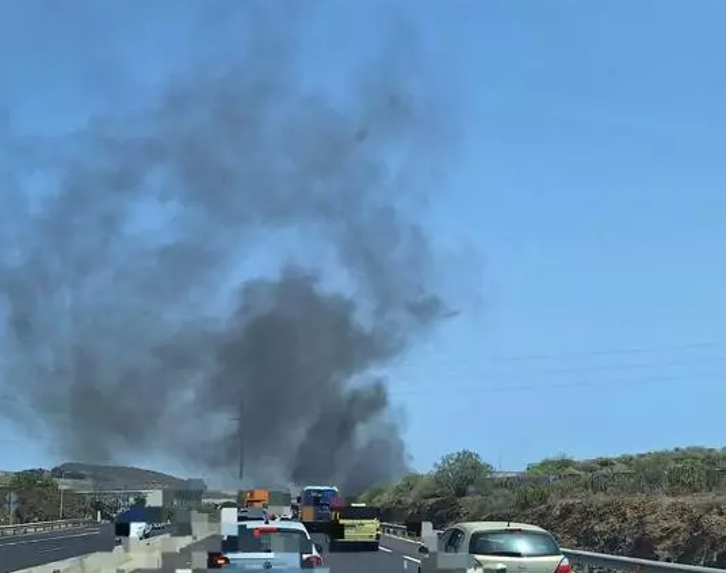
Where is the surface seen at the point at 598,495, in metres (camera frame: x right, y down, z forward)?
(11.08, 9.84, 51.20)

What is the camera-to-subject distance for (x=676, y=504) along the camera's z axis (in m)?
39.3

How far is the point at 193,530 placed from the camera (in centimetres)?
5228

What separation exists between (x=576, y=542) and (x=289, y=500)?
121 ft

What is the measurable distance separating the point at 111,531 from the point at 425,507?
22.9 m

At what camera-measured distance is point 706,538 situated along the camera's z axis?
1280 inches

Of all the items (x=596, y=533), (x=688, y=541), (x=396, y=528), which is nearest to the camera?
(x=688, y=541)

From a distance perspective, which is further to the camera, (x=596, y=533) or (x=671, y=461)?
(x=671, y=461)

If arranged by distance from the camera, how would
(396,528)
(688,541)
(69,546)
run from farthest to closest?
(396,528)
(69,546)
(688,541)

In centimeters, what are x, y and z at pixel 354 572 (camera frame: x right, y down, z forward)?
(-25, 817, 3102)

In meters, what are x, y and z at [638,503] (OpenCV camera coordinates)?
(10.91, 8.58, 42.96)

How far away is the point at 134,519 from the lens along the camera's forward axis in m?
59.8

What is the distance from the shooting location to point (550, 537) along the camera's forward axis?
1764 centimetres

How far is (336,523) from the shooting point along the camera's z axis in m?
49.8

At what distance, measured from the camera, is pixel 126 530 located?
180 feet

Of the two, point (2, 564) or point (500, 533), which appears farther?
point (2, 564)

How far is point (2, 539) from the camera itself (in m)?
66.1

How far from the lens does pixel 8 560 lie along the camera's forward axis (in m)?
41.0

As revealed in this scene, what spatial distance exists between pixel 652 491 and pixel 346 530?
13.8 metres

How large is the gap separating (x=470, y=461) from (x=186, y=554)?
1498 inches

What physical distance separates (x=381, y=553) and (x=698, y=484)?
14561 millimetres

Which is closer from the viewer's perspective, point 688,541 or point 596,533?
point 688,541

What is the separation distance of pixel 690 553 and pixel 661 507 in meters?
6.89
